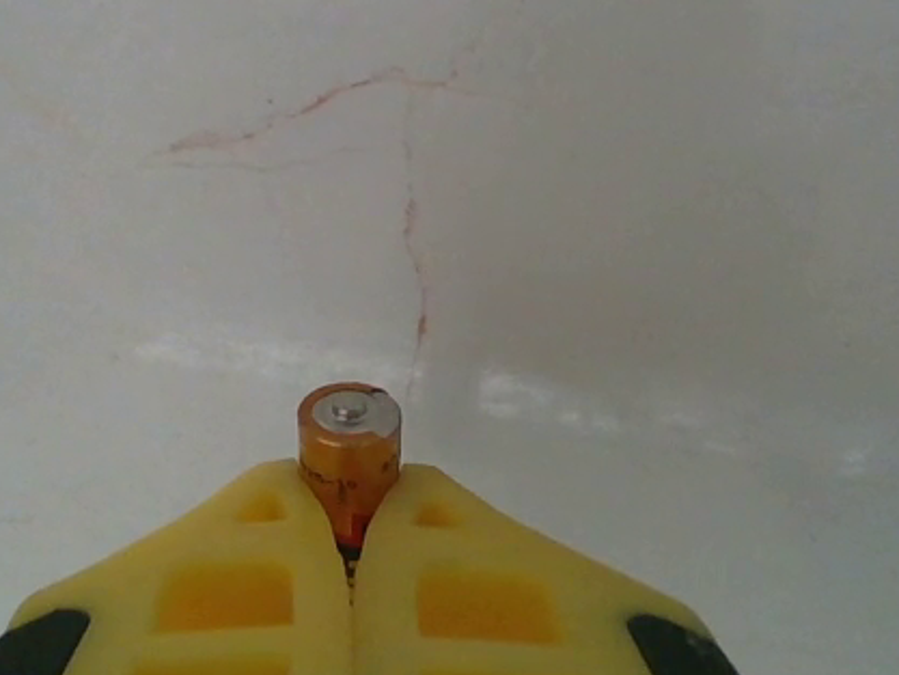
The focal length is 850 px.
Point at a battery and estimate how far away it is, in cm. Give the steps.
Position in the image: (350, 445)
Edge pixels: (349, 382), (349, 550)
Span in pixels = 550 - 382 = 168 px
Actual span ~ 1.7 cm
Depth = focal length * actual span / span in pixels = 850 * 1.7 / 168 = 8.6 cm
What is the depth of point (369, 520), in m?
0.079
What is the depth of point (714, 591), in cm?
11.7
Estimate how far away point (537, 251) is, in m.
0.112
